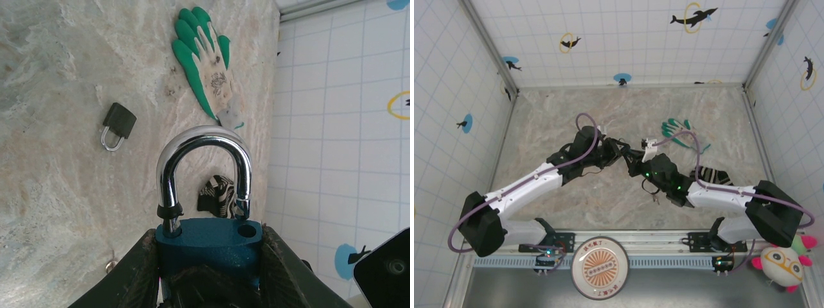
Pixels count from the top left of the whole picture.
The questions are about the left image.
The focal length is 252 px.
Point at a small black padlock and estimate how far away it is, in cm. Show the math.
Position in the image: (120, 124)
Endpoints: (106, 149), (126, 108)
Apparent span = √((126 - 106)² + (149 - 108)²) = 46 px
Real span ≈ 5.0 cm
Depth = focal length · real span / apparent span = 252 · 5.0 / 46 = 27.4 cm
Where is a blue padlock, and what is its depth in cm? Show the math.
Position in the image: (208, 240)
Endpoints: (196, 127), (212, 268)
Apparent span = √((212 - 196)² + (268 - 127)²) = 142 px
Real span ≈ 4.5 cm
Depth = focal length · real span / apparent span = 252 · 4.5 / 142 = 8.0 cm
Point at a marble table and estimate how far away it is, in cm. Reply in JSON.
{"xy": [52, 193], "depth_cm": 23.0}
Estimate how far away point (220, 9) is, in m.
0.444
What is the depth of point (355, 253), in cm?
59.7
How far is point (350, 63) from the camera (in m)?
0.644
